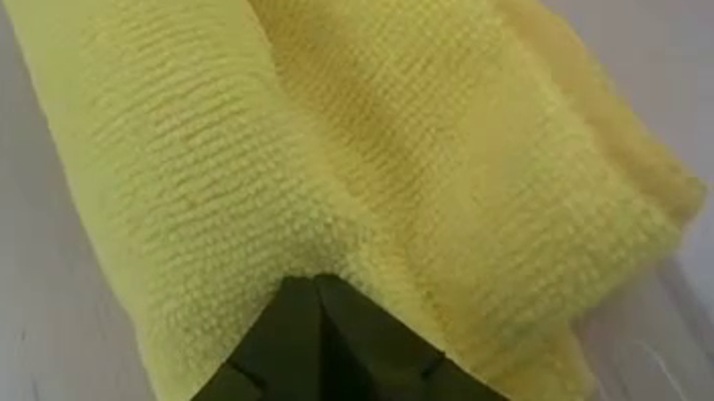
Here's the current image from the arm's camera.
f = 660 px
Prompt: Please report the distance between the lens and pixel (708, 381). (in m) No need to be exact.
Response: 0.11 m

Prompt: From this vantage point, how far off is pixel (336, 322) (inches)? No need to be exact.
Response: 3 in

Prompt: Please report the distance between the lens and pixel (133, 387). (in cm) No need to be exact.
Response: 13 cm

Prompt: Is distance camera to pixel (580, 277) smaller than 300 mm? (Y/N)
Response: Y

